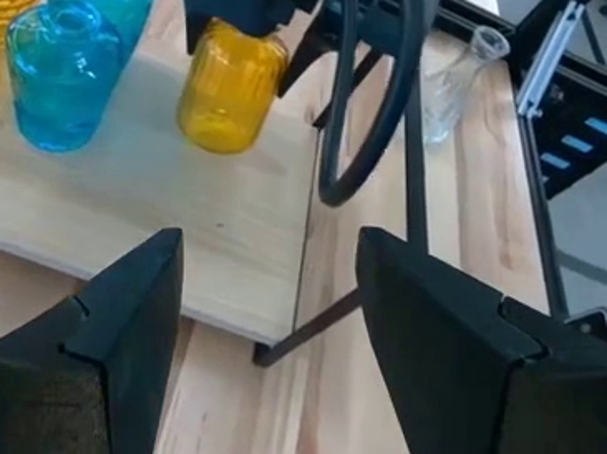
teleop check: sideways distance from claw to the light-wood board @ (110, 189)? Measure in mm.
92 millimeters to the left.
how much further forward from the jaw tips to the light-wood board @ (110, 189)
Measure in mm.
240 millimeters or so.
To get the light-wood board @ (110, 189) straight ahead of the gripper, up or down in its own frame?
Go down.
